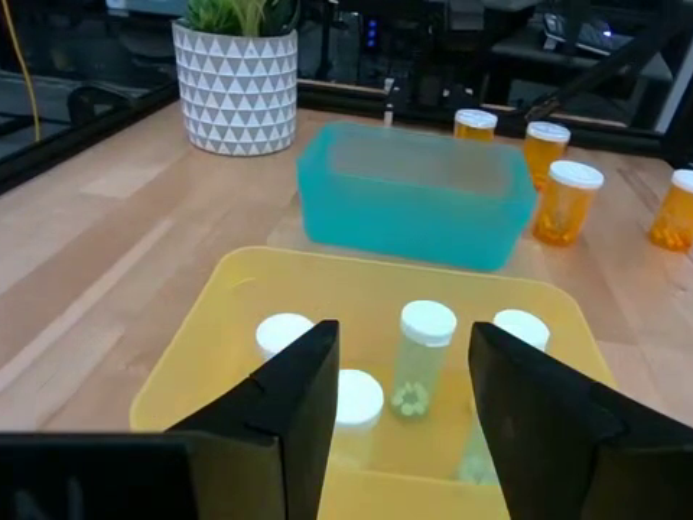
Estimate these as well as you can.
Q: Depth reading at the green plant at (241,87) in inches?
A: 19.4
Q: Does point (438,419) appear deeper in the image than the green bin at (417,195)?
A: No.
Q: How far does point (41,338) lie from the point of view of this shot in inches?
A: 11.2
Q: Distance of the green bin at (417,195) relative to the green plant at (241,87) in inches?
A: 10.0
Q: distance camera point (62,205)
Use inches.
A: 16.4
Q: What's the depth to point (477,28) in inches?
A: 24.1
